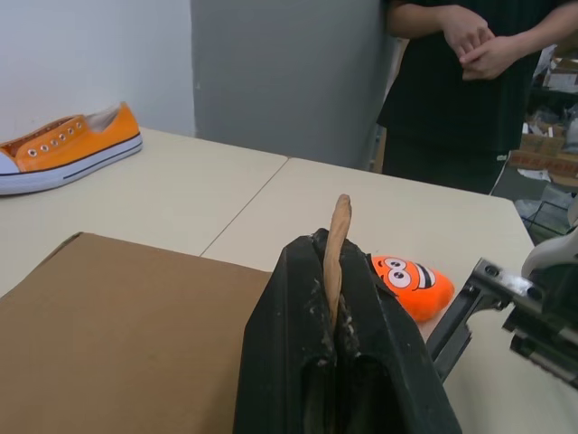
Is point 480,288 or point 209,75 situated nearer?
point 480,288

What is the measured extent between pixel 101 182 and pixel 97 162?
0.045 m

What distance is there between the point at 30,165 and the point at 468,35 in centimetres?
81.8

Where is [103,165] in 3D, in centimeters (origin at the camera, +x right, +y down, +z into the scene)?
(-29.2, -8.4, 55.6)

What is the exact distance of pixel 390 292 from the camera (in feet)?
0.220

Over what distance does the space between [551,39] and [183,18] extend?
798mm

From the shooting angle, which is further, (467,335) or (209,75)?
(209,75)

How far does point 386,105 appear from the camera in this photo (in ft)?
3.128

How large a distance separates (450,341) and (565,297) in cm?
5.0

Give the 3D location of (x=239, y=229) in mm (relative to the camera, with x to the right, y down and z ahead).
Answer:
(-61, 13, 444)

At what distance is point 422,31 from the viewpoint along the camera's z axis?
0.821 m

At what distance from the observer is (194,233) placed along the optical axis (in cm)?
43.0

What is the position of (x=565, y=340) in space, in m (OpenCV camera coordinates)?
(0.116, 0.051, 0.147)

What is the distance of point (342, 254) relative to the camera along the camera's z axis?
2.96 inches

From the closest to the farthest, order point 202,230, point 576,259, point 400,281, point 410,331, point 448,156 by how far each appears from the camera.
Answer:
point 410,331 → point 576,259 → point 400,281 → point 202,230 → point 448,156

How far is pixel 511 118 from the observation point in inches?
32.59

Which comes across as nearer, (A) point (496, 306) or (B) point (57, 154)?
(A) point (496, 306)

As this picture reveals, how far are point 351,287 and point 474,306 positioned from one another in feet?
0.447

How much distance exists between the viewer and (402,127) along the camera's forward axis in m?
0.917

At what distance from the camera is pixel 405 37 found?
0.872m

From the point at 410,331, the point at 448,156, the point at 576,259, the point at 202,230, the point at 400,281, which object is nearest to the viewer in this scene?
the point at 410,331

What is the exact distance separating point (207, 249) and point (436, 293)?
24.4cm

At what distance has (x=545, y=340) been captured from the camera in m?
0.154
